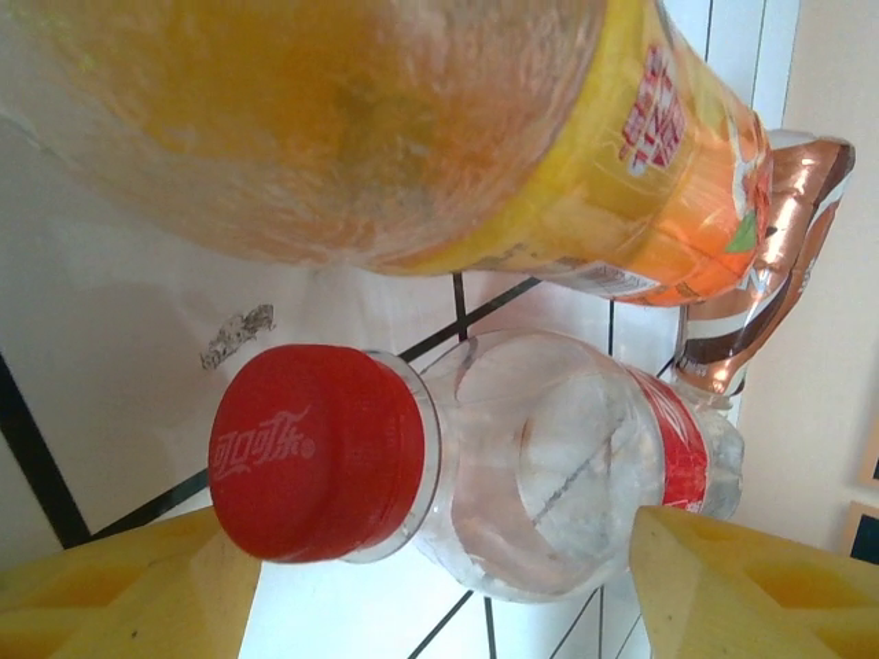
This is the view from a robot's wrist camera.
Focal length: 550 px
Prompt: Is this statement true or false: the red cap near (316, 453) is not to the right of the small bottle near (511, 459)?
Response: true

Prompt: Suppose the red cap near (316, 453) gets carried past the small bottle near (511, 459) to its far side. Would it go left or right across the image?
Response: right

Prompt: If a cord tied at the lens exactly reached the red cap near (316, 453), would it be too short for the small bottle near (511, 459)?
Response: yes

